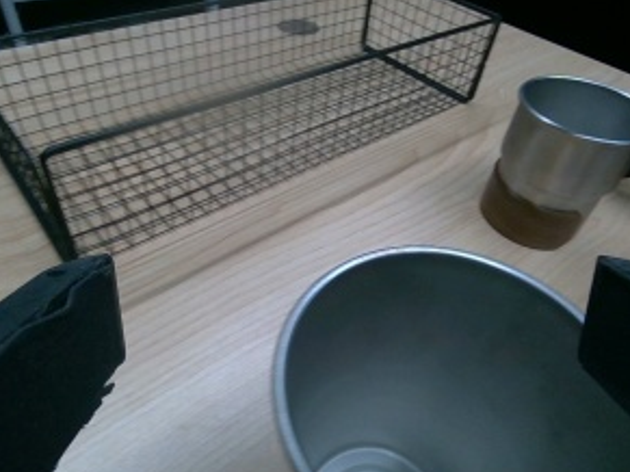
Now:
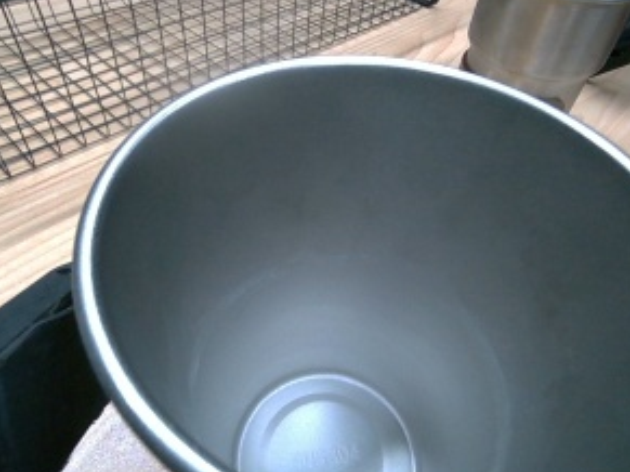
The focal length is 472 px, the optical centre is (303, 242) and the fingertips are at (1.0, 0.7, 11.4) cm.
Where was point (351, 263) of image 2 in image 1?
[409, 371]
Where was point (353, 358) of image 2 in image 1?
[403, 440]
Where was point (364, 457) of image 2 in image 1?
out of view
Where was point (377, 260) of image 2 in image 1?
[429, 372]
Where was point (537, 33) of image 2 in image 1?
[558, 162]
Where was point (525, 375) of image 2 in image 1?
out of view
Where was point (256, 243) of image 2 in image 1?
[345, 358]
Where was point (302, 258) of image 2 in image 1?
[372, 366]
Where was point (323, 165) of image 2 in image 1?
[399, 309]
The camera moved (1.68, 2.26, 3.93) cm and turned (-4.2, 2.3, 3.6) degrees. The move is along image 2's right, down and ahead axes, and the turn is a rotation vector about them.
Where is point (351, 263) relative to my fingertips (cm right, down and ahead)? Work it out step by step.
In image 1: (409, 371)
Lens distortion: small
Corrected for the turn = (409, 371) rotated by (4.2, -2.3, -3.6) degrees = (394, 327)
Shift in y = 327 - 263 = 64 px
Pixels from centre = 327 - 242 = 85 px
Depth = (focal length * move down - pixels from centre * move ahead) / shift = (472 * 2.26 - 85 * 3.93) / 64 = (1066.72 - 334.05) / 64 = 732.67 / 64 = 11.4 cm
Right of the camera = (x - centre x) * depth / focal length = (351 - 303) * 11.4 / 472 = 1.2 cm
Down from the camera = (y - centre y) * depth / focal length = (263 - 242) * 11.4 / 472 = 0.5 cm
Offset = (right, down, depth) - fingertips = (1.2, 0.5, 11.4) - (1.0, 0.7, 11.4) = (0.2, -0.2, 0.0) cm
Between the fingers? yes
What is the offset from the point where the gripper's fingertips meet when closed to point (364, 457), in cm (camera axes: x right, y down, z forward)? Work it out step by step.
In image 1: out of view, so can't triangulate
Depth ≈ 12.4 cm
Right of the camera = (x - centre x) * depth / focal length = (364 - 303) * 12.4 / 472 = 1.6 cm
Down from the camera = (y - centre y) * depth / focal length = (457 - 242) * 12.4 / 472 = 5.6 cm
Offset = (right, down, depth) - fingertips = (1.6, 5.6, 12.4) - (1.0, 0.7, 11.4) = (0.6, 4.9, 1.0) cm
Between the fingers? no
